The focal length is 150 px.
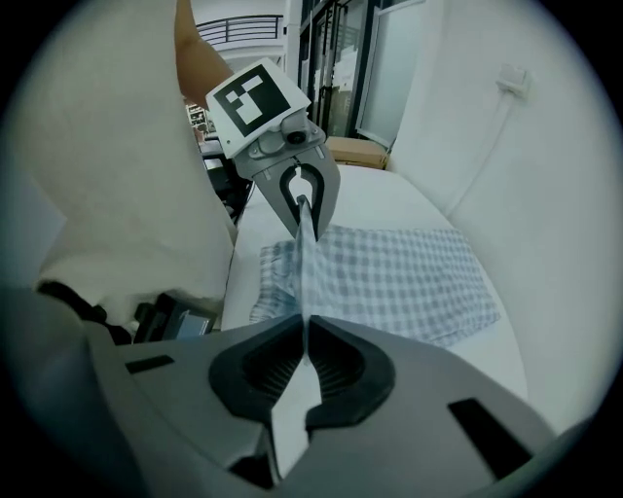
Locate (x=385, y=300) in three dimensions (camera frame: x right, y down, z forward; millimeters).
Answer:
(111, 79, 192)

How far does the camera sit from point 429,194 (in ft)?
1.514

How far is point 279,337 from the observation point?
0.251 ft

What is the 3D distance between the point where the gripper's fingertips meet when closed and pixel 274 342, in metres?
0.039

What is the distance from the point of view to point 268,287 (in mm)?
205

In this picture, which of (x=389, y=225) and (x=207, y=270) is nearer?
(x=207, y=270)

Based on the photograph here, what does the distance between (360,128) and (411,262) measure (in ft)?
5.127

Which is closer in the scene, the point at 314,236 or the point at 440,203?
the point at 314,236

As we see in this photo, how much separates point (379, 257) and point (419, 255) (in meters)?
0.090

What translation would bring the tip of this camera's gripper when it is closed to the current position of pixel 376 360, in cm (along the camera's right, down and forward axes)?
(3.4, -0.7, -5.9)

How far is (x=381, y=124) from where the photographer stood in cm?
93.9

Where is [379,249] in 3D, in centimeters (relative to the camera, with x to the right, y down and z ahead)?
(12.3, 0.7, 24.6)

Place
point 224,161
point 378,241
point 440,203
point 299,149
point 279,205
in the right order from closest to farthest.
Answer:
point 299,149 < point 279,205 < point 378,241 < point 440,203 < point 224,161

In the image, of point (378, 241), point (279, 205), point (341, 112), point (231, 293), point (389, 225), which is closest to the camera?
point (279, 205)

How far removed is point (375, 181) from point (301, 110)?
46.2 cm

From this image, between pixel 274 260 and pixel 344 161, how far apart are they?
22.82 inches

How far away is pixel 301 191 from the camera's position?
0.395 metres

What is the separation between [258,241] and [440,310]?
33.8 centimetres

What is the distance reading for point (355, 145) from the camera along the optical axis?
0.609 metres

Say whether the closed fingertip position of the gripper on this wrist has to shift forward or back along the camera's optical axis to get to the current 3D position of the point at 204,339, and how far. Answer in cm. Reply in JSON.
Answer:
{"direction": "back", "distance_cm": 5.0}

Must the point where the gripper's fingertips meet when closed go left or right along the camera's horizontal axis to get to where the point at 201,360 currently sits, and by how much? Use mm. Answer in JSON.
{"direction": "left", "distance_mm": 35}

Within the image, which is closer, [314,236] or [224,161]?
[314,236]

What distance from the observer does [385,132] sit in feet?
3.034

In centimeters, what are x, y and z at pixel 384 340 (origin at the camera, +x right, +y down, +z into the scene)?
(3.8, 4.8, 6.2)

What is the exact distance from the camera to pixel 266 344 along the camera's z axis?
0.064 m

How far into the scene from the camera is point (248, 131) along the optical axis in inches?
4.10

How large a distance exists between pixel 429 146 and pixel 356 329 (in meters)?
0.679
